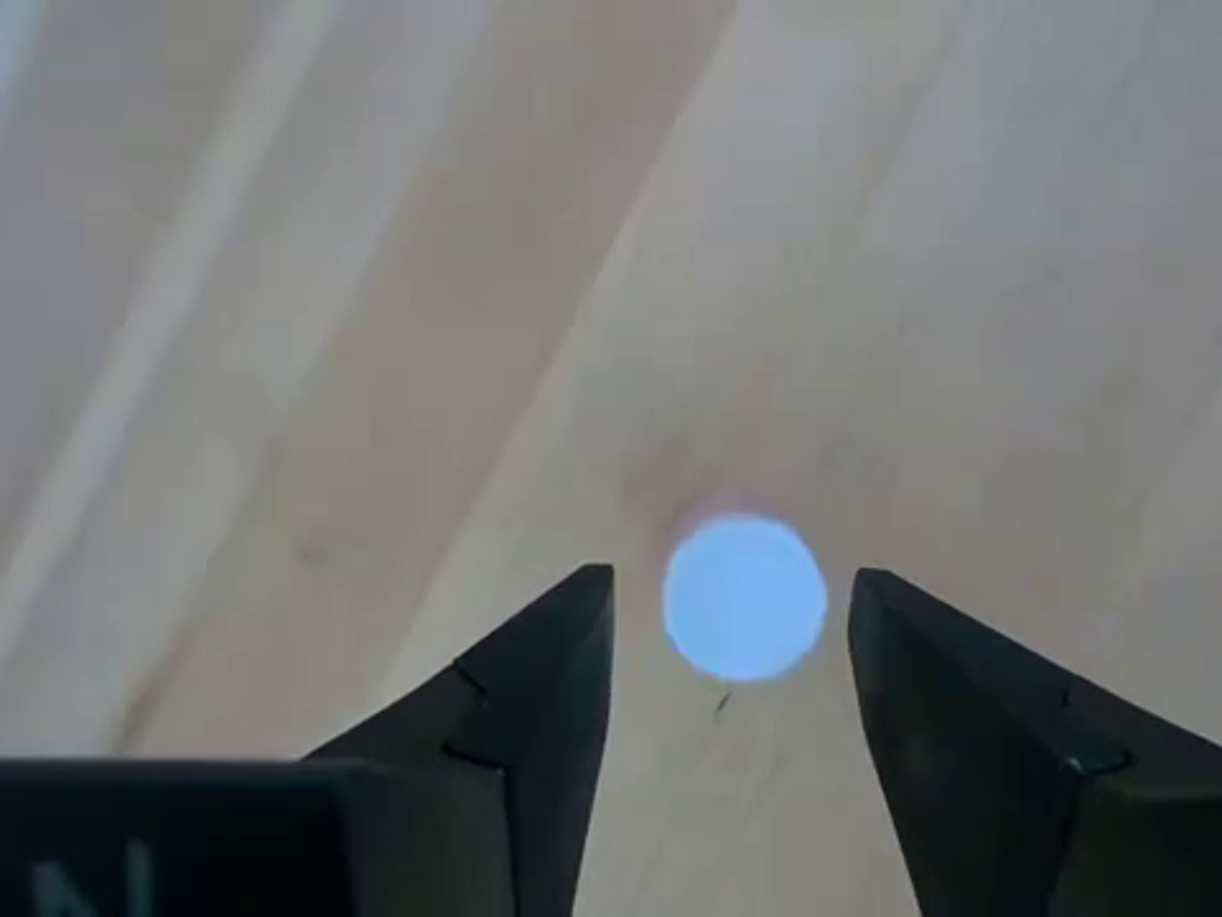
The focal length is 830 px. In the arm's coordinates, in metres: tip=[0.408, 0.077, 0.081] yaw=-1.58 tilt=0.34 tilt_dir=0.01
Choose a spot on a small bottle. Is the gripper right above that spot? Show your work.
Small bottle: at (744, 599)
Where the gripper would land: (727, 586)
Error right in the image ≈ 0.002 m
Error up in the image ≈ -0.002 m
Image right, in the arm's axes = (cos(yaw), sin(yaw)) = (cos(-1.58), sin(-1.58)) = (-0.009, -1.000)
Image up, in the arm's axes = (-sin(yaw), cos(yaw)) = (1.000, -0.009)
Move = error right · image right + error up · image up = 0.002 · (-0.009, -1.000) + (-0.002) · (1.000, -0.009) = (-0.002, -0.002) m
New position = tip + move = (0.408, 0.077) + (-0.002, -0.002) = (0.406, 0.075) m
Distance to move = √((-0.002)² + (-0.002)²) = 0.003 m
Lined up (within 0.02 m)? 0.003 < 0.02, so yes
